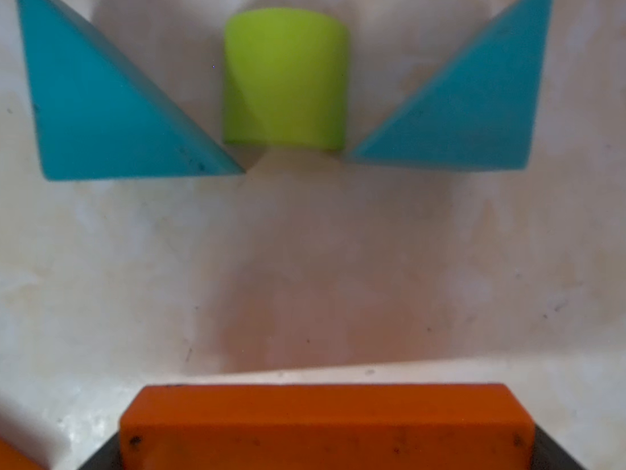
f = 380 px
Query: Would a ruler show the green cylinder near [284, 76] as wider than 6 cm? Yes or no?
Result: No
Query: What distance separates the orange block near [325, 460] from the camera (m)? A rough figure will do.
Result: Approx. 0.08 m
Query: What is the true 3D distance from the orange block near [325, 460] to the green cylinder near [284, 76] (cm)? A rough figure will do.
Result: Approx. 8 cm
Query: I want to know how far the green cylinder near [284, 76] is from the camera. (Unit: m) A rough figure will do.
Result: Approx. 0.10 m
